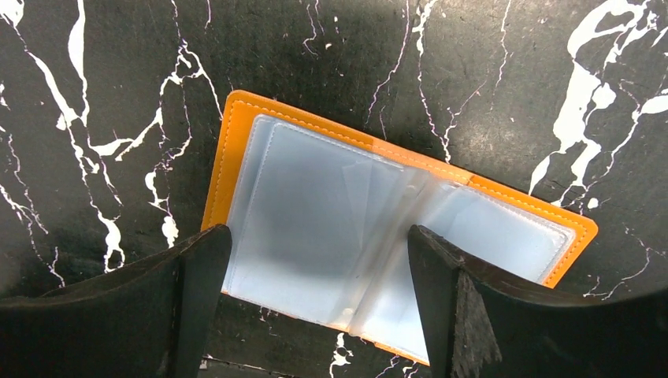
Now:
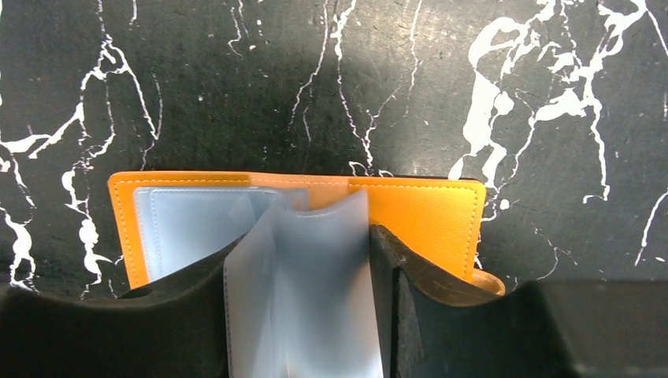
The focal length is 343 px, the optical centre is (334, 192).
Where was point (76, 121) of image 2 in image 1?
[156, 125]
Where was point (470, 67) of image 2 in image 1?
[568, 57]
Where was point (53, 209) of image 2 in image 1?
[138, 206]
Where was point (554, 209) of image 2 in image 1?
[652, 209]
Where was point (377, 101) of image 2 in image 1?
[459, 98]
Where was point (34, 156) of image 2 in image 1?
[119, 158]
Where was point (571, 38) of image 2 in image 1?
out of view
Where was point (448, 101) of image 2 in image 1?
[539, 95]
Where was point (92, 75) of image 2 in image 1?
[170, 81]
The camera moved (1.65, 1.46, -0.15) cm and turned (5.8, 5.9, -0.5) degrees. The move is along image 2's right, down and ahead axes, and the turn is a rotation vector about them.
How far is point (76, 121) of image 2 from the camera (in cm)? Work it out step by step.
In image 1: (156, 125)
Lens distortion: small
With the camera's turn undone = (156, 125) rotated by (-5.8, -5.9, 0.5) degrees = (112, 156)
Disparity in x = 112 - 76 = 36 px
Pixels from centre = 112 - 334 = -222 px
Depth = (focal length · move right - pixels from centre · move ahead) / disparity = (343 · 1.65 - (-222) · (-0.15)) / 36 = (565.95 - 33.3) / 36 = 532.65 / 36 = 14.8 cm
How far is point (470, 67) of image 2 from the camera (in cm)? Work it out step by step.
In image 1: (568, 57)
Lens distortion: small
With the camera's turn undone = (568, 57) rotated by (-5.8, -5.9, 0.5) degrees = (514, 104)
Disparity in x = 514 - 470 = 44 px
Pixels from centre = 514 - 334 = 180 px
Depth = (focal length · move right - pixels from centre · move ahead) / disparity = (343 · 1.65 - 180 · (-0.15)) / 44 = (565.95 - (-27)) / 44 = 592.95 / 44 = 13.5 cm
